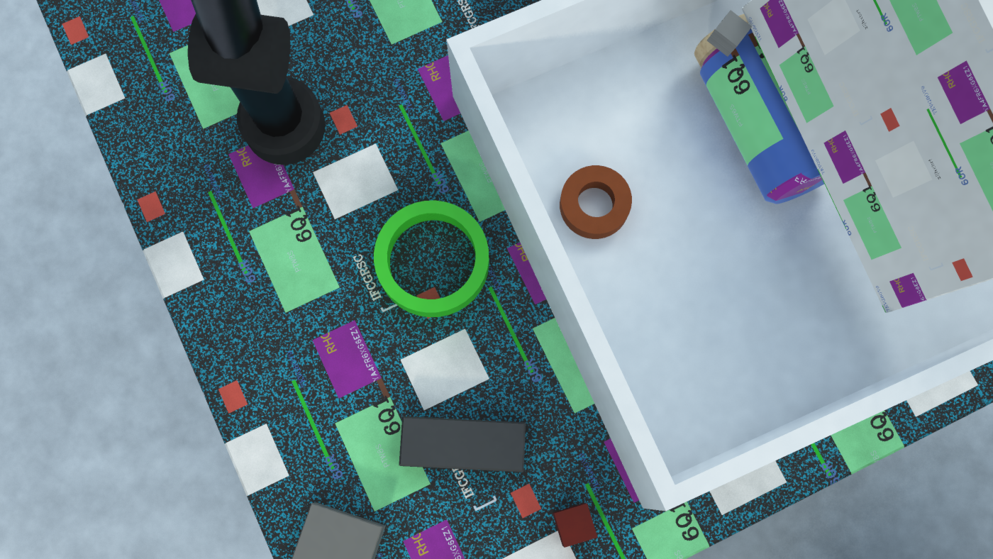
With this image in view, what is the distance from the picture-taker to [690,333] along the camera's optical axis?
88.1 cm

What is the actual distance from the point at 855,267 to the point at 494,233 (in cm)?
31.7

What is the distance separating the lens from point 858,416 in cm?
75.0

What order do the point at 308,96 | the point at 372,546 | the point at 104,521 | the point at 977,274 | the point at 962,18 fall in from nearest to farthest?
the point at 962,18
the point at 977,274
the point at 372,546
the point at 308,96
the point at 104,521

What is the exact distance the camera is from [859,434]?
0.866 metres

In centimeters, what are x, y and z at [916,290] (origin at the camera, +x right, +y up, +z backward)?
(31.9, -0.8, -77.7)

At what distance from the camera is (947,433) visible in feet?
4.991

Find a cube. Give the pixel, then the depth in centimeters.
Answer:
(729, 33), 82.8 centimeters

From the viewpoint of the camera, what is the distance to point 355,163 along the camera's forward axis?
0.916 m

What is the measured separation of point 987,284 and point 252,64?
2.110 feet

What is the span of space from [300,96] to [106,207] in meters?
0.830

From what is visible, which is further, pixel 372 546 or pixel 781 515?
pixel 781 515

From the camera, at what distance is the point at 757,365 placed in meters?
0.875

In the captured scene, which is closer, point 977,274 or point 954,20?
point 954,20

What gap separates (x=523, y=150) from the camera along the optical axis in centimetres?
91.5

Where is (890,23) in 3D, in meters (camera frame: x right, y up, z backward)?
(0.278, 0.180, -0.719)

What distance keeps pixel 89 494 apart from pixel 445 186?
907 mm

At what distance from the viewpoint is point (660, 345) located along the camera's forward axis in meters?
0.879
